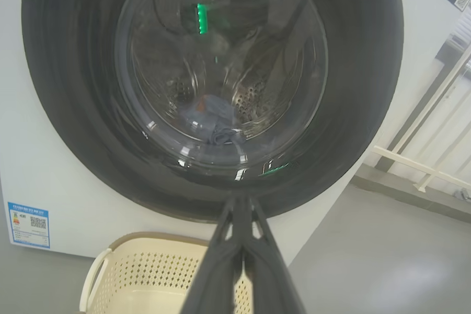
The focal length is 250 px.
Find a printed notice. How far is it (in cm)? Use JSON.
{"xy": [30, 224], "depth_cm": 44.7}
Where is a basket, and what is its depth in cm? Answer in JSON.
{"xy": [139, 279], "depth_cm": 50.1}
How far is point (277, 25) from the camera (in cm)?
33.2
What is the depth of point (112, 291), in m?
0.459
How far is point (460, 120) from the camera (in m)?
1.246
